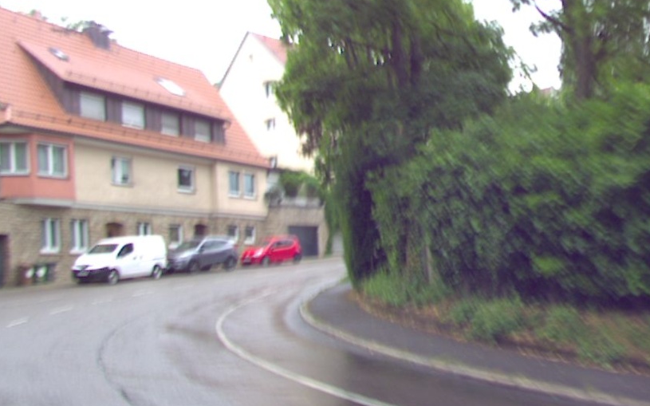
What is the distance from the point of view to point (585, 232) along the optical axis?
1107 cm

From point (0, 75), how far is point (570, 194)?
3164cm

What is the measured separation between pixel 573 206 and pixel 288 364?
4696 millimetres

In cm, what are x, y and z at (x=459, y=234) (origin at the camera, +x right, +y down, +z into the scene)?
(237, 54, 1377)

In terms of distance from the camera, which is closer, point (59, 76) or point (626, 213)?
point (626, 213)

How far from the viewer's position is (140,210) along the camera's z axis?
41.2 metres

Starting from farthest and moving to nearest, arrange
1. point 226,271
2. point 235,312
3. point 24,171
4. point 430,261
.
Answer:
point 226,271, point 24,171, point 235,312, point 430,261

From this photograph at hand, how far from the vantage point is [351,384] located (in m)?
20.2

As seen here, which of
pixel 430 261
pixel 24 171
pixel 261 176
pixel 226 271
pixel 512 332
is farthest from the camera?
pixel 261 176

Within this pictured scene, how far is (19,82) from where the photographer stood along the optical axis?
124 feet

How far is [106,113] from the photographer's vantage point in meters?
40.4

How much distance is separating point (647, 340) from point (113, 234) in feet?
110

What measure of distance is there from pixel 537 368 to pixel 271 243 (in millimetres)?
34477

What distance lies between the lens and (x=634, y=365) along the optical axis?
9.34 meters

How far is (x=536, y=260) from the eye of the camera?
12.3 m

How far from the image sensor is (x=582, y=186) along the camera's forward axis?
1088 cm

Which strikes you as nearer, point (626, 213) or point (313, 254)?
point (626, 213)

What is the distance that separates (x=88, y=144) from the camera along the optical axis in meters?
38.3

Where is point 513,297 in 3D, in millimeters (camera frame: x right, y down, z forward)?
(3197, 1554, 13134)

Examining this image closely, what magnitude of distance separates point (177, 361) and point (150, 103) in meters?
31.4

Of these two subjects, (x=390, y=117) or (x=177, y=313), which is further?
(x=177, y=313)

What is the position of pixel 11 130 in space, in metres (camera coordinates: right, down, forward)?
(-12.47, -2.79, 34.71)

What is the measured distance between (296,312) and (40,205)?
20.1m
